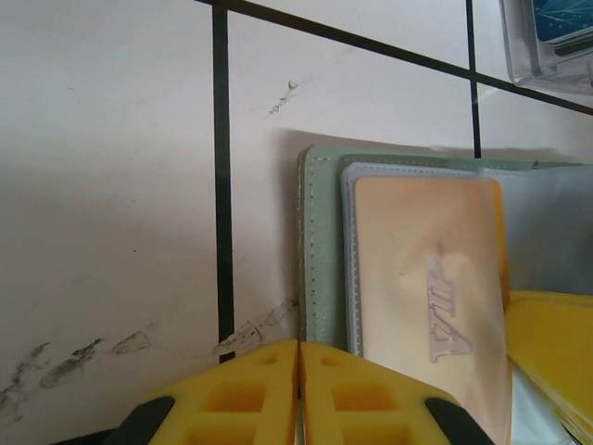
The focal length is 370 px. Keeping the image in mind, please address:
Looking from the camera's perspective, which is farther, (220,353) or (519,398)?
(519,398)

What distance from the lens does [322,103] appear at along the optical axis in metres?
0.105

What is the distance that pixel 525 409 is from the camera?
12.4cm

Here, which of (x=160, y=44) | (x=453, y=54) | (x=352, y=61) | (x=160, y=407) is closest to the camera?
(x=160, y=407)

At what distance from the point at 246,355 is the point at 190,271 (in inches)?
0.90

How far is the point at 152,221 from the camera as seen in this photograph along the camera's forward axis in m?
0.081

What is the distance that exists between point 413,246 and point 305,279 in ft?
0.108

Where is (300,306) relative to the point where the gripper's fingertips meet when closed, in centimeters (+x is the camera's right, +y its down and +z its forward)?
(0.0, -1.3, 0.3)

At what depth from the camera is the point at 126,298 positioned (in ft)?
0.253

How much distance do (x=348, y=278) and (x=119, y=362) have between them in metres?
0.057

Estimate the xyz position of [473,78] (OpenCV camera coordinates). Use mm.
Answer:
(68, -56, 139)

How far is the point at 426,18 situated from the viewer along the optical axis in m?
0.128

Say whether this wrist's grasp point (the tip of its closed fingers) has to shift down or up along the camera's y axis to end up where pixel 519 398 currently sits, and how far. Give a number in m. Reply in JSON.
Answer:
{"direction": "down", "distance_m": 0.024}

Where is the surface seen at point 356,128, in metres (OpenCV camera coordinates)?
(0.018, -0.029, 0.110)

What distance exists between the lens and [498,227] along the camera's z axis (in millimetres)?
125

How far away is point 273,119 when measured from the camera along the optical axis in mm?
97

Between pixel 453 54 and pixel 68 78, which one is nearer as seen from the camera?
pixel 68 78

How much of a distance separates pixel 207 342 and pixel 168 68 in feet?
0.210

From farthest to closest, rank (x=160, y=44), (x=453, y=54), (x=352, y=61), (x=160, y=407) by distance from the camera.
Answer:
1. (x=453, y=54)
2. (x=352, y=61)
3. (x=160, y=44)
4. (x=160, y=407)

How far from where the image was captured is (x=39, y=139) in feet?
0.234

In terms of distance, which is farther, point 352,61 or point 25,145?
point 352,61

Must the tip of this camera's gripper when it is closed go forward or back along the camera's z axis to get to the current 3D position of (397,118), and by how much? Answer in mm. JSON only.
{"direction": "forward", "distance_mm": 25}

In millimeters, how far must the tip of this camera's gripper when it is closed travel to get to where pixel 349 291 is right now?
21

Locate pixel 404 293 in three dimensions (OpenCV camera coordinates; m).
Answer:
(0.030, 0.019, 0.101)

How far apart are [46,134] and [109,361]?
47 millimetres

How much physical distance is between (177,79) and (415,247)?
7.6 centimetres

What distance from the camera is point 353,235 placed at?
0.097 m
